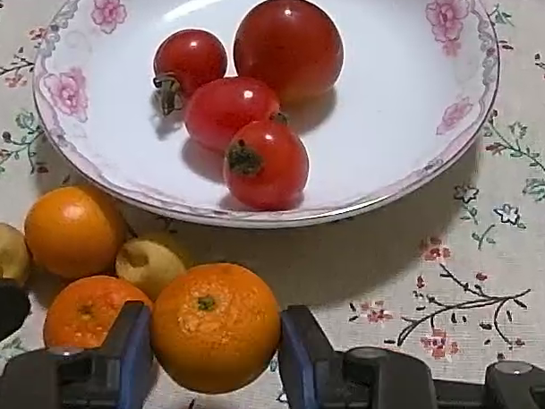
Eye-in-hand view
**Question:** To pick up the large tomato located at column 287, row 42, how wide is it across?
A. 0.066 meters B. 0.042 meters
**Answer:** B.

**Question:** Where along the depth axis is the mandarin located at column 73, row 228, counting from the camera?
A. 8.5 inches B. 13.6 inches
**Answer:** A.

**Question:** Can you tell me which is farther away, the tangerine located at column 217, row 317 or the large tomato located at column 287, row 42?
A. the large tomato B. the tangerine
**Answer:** A.

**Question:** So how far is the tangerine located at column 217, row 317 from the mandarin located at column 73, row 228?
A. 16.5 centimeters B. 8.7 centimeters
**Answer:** B.

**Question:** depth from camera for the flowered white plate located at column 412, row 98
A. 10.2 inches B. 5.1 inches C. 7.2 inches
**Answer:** A.

